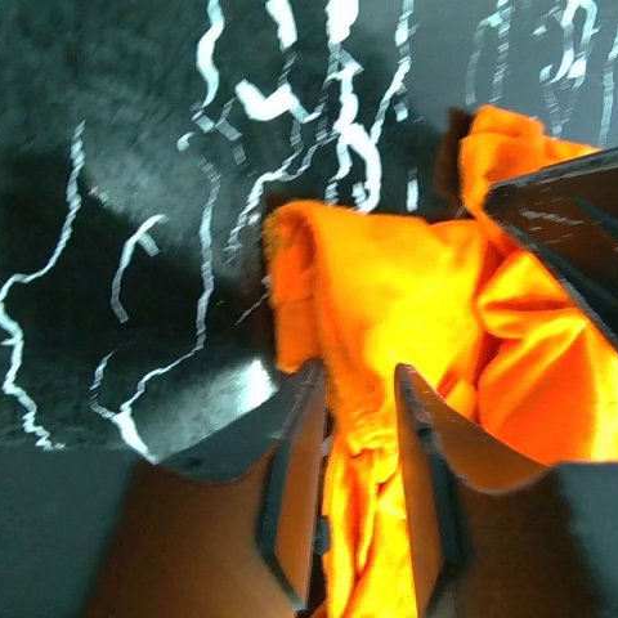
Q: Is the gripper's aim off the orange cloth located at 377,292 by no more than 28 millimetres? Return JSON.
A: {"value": true}
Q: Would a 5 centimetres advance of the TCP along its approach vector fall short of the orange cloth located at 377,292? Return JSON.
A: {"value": false}
